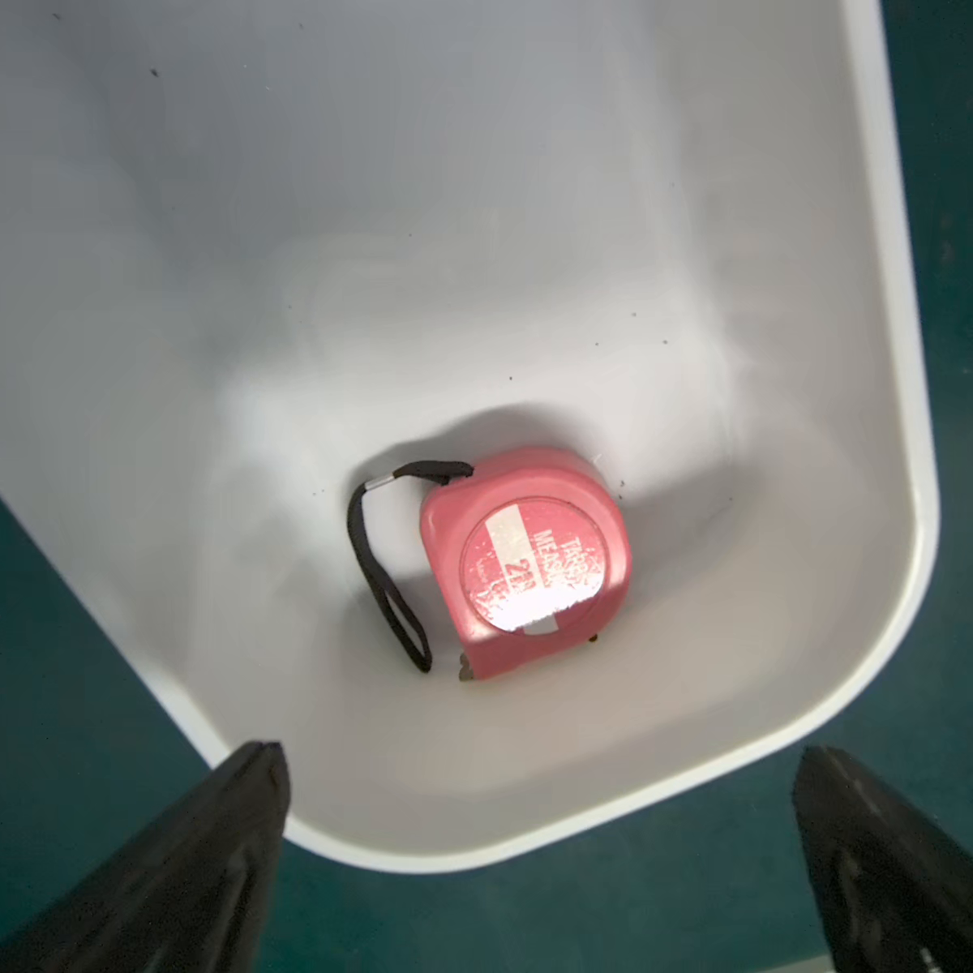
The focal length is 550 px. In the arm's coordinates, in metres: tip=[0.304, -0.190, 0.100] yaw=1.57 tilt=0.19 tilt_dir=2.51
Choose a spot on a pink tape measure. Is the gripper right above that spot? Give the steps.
Pink tape measure: at (521, 518)
Going straight down, the gripper lands at: (518, 585)
Gap right in the picture ≈ 0.002 m
Gap up in the picture ≈ 0.019 m
Picture right, in the arm's axes = (cos(yaw), sin(yaw)) = (cos(1.57), sin(1.57)) = (0.001, 1.000)
Picture up, in the arm's axes = (-sin(yaw), cos(yaw)) = (-1.000, 0.001)
Move = gap right × picture right + gap up × picture up = 0.002 × (0.001, 1.000) + 0.019 × (-1.000, 0.001) = (-0.019, 0.002) m
Target = tip + move = (0.304, -0.190) + (-0.019, 0.002) = (0.285, -0.188) m
Distance to move = √((-0.019)² + 0.002²) = 0.019 m
Lined up (within 0.02 m)? 0.019 < 0.02, so yes
